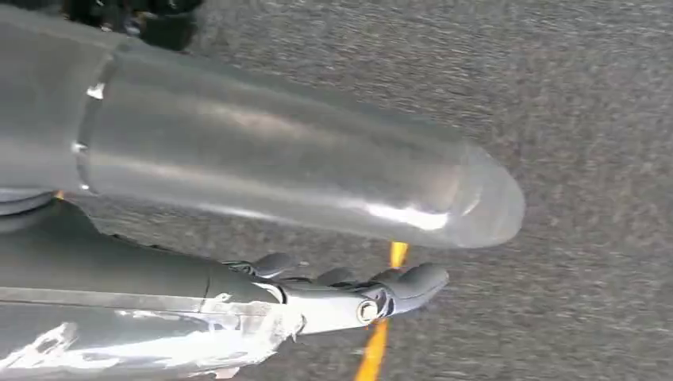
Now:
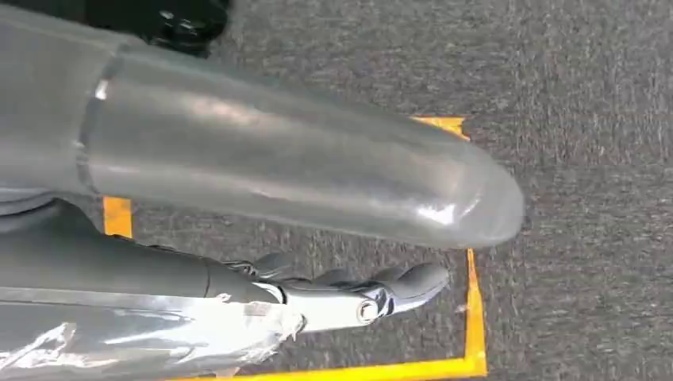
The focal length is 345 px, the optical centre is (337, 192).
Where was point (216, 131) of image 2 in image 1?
moved
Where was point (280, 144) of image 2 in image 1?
moved
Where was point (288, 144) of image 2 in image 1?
moved
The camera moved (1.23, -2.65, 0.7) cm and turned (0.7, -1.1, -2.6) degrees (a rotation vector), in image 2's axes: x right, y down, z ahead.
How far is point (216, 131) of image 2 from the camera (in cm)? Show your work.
In image 1: it moved, so can't triangulate
Depth ≈ 4.7 cm
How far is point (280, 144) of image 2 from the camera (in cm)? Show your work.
In image 1: it moved, so can't triangulate
Depth ≈ 4.9 cm
